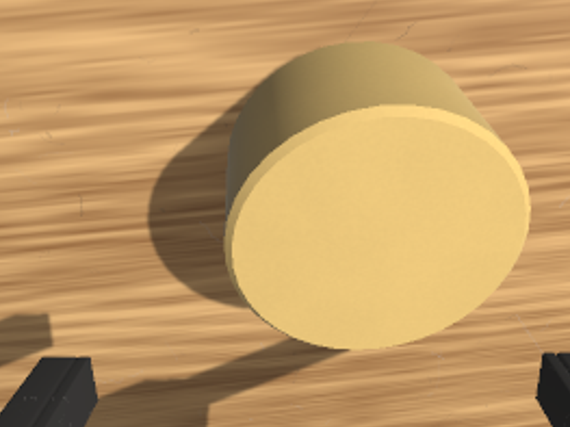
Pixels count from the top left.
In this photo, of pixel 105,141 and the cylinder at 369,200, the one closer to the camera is the cylinder at 369,200.
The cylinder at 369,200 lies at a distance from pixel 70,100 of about 6.2 centimeters.
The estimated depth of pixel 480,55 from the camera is 10.8 centimeters.
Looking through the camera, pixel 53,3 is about 9.8 centimeters away.
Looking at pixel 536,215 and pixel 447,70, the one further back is pixel 536,215.
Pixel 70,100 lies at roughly 10.9 centimeters from the camera.
